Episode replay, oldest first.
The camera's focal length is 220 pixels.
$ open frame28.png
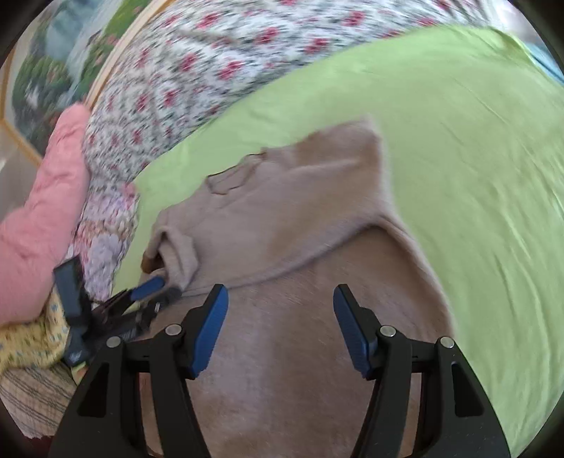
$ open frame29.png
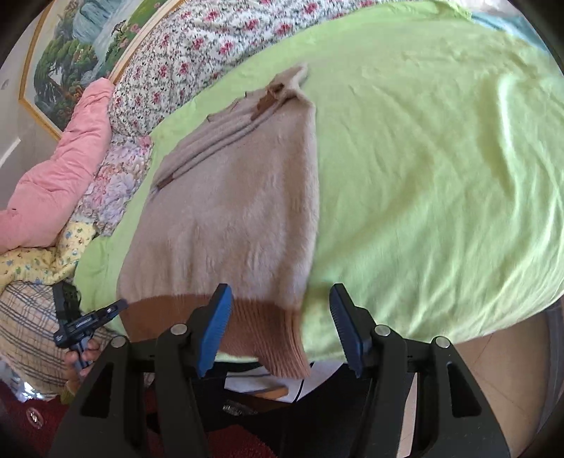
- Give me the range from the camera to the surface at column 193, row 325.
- 3.2 inches
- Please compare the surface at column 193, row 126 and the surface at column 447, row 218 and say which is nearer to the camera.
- the surface at column 447, row 218
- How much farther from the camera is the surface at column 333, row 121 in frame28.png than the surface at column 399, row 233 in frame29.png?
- 8.2 inches
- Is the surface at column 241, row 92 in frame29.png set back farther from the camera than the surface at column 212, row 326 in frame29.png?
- yes
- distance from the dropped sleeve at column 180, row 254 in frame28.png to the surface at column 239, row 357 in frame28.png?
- 6.0 inches
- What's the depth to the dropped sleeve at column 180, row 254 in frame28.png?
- 10.4 inches
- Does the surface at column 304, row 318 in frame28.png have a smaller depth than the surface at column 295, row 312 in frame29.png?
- no
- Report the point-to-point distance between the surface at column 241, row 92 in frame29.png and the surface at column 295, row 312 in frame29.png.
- 24.4 inches
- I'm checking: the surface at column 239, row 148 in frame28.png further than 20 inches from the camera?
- no
